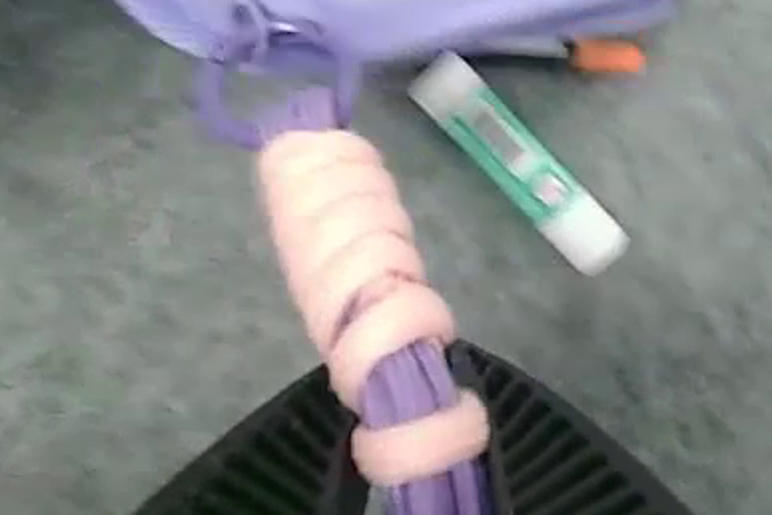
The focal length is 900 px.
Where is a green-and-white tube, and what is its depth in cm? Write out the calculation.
Location: (517, 160)
Edges: (499, 185), (541, 145)
Span in the image = √((541 - 499)² + (185 - 145)²) = 58 px
True span ≈ 1.8 cm
Depth = focal length · true span / span in the image = 900 · 1.8 / 58 = 27.9 cm
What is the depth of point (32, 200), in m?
0.247
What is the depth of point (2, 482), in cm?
23.1
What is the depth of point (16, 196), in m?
0.246
